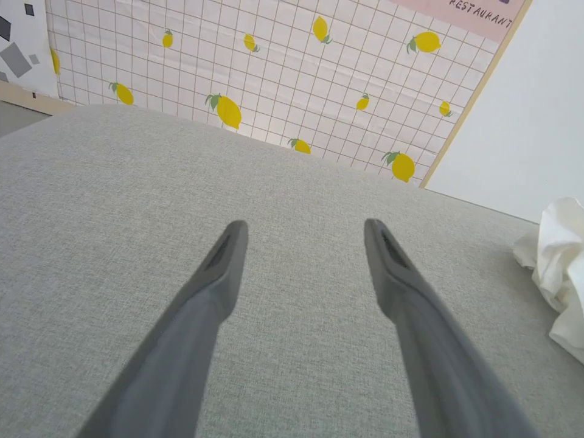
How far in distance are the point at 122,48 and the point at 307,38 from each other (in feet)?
1.776

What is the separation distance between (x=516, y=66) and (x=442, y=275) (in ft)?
3.232

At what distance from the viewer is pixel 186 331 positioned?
6.8 cm

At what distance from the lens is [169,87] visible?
0.891 m

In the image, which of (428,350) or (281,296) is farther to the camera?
(281,296)

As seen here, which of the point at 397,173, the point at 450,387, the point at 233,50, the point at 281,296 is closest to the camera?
the point at 450,387

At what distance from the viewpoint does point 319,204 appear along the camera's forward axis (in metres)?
0.329

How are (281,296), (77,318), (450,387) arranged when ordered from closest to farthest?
1. (450,387)
2. (77,318)
3. (281,296)

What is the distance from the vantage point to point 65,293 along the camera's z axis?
18.6 cm

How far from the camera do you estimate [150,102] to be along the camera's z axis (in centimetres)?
91.5

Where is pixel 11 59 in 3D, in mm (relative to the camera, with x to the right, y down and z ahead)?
(-894, -505, 883)

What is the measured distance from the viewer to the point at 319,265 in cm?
25.5

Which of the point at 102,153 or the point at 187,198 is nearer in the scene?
the point at 187,198

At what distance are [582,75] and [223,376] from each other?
1.313 m

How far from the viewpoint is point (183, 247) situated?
236mm

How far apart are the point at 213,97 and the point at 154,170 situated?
67.8cm

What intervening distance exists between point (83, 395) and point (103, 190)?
0.175 m

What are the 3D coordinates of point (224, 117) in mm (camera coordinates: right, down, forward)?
(-215, -324, 928)

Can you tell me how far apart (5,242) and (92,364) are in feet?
0.388

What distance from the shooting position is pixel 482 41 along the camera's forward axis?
73.4 centimetres

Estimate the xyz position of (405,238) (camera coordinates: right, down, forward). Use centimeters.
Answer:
(12.2, 2.1, 31.9)

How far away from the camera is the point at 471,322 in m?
0.248

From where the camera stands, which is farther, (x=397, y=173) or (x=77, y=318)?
(x=397, y=173)
